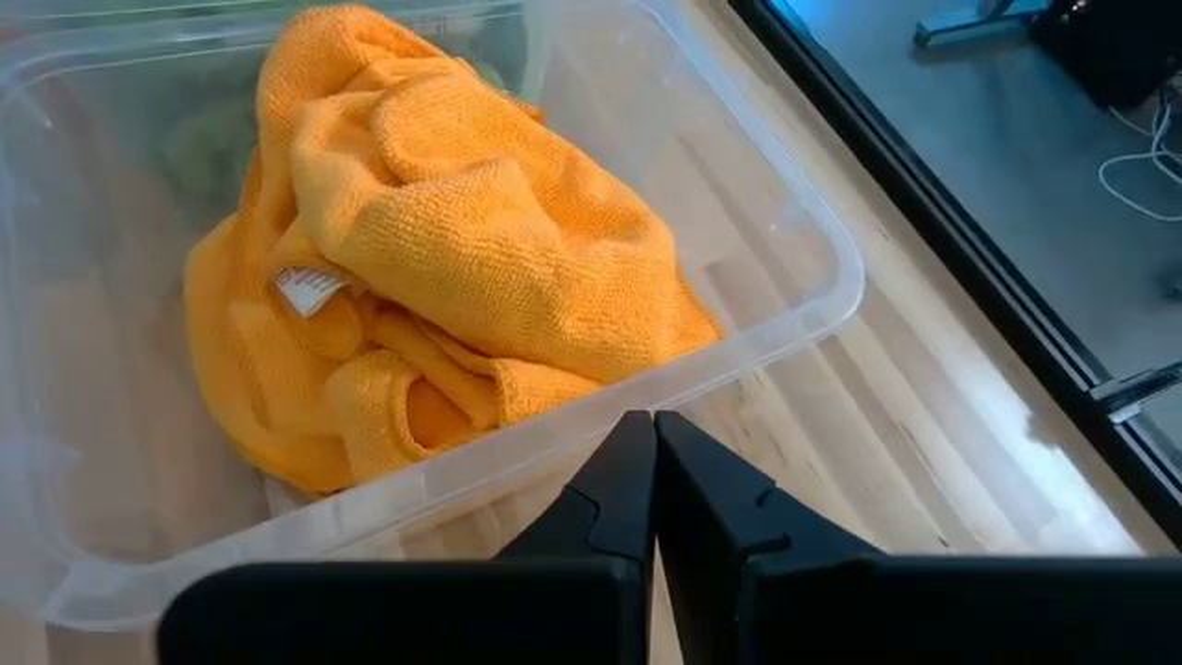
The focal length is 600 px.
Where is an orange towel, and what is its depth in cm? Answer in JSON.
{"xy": [429, 215], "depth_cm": 16.5}
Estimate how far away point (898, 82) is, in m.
2.119
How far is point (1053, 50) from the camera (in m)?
2.363
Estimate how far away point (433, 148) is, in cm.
20.7
